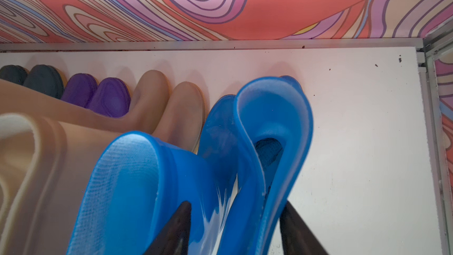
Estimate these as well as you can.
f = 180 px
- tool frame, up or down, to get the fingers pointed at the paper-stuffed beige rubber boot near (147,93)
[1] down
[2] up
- 1
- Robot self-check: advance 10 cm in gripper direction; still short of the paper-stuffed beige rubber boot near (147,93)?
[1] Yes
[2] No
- 1
